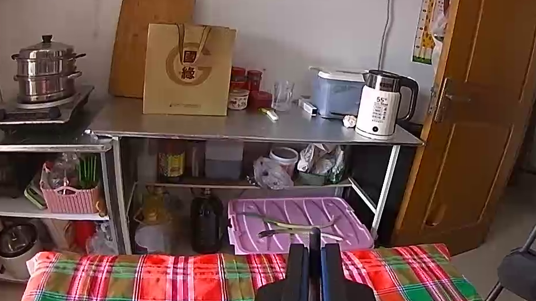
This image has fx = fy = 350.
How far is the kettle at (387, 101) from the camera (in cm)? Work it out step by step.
Real span ≈ 24.2 cm
Opposite edges: (382, 138), (392, 73)
Apparent span = sqrt((392 - 382)^2 + (138 - 73)^2) = 66 px
Distance from the camera = focal length * real span / apparent span = 350 * 24.2 / 66 = 128.3 cm
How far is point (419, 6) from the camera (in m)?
1.596
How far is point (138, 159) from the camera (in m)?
1.296
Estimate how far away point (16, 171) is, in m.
0.941
